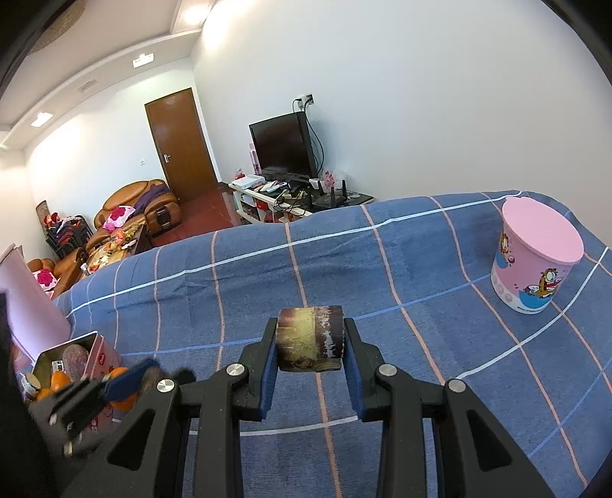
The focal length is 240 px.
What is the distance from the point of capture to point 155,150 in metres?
2.984

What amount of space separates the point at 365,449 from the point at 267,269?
0.616 ft

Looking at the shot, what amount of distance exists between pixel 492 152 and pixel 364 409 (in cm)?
98.5

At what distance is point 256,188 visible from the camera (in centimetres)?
180.8

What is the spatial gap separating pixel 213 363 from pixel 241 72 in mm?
2536

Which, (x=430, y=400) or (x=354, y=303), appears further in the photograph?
(x=354, y=303)

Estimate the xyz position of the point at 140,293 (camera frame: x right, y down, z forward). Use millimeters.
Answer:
(-218, 38, 248)

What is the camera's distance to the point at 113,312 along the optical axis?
0.816ft

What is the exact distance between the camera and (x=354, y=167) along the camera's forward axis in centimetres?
128.0

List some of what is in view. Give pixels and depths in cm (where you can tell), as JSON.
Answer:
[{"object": "pink lidded cartoon cup", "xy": [535, 260]}, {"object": "sofa", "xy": [129, 194], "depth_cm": 270.1}, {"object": "TV stand", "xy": [266, 197], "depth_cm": 158.8}]

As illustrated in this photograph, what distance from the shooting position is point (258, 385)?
7.1 centimetres

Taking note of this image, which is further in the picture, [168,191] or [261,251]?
[168,191]

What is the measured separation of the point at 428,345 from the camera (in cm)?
17.0

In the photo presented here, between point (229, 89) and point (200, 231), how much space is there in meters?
1.726

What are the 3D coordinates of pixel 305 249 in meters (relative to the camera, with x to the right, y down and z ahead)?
(-0.002, -0.014, 0.238)

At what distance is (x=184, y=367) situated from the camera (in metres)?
0.194

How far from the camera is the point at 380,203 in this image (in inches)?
10.10
